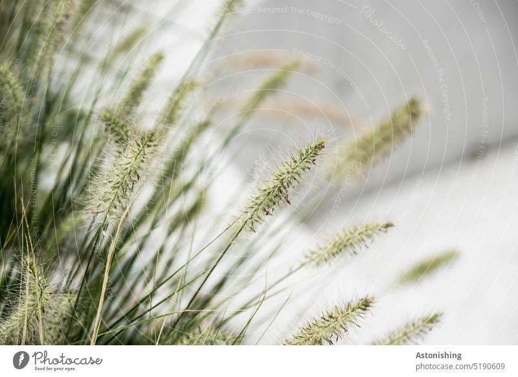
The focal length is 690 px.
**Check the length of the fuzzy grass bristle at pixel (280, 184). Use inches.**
approx. 3.3 inches

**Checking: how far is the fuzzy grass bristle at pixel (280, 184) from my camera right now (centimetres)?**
approx. 48.0 centimetres

